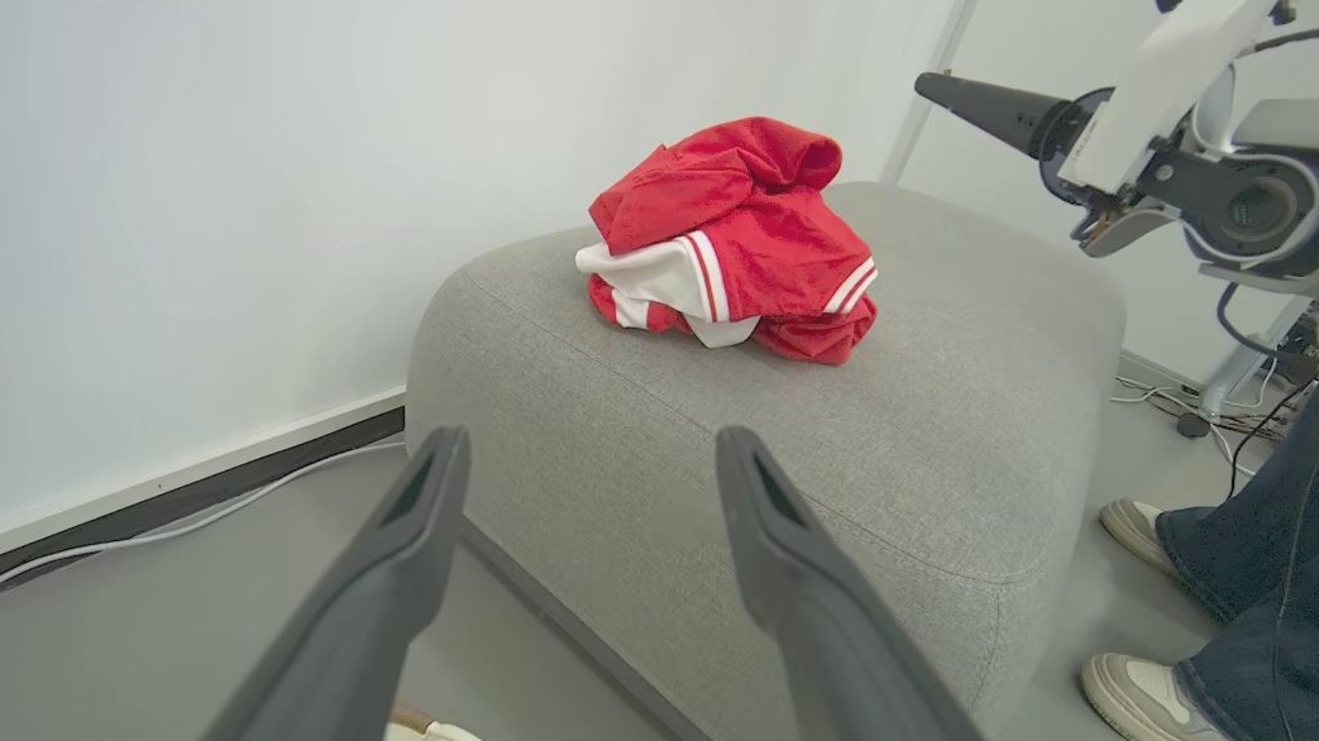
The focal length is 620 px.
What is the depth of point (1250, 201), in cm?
24.7
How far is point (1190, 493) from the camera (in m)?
1.005
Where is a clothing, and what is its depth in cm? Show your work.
Position in the image: (731, 263)
Endpoints: (589, 211), (870, 251)
Size in pixels = √((870 − 589)² + (251 − 211)²) = 284 px
Actual size ≈ 19.9 cm
Distance = focal length × actual size ÷ size in pixels = 620 × 19.9 ÷ 284 = 43.4 cm
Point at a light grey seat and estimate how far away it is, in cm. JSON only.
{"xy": [928, 436], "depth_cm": 39.8}
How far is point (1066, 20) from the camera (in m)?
1.132
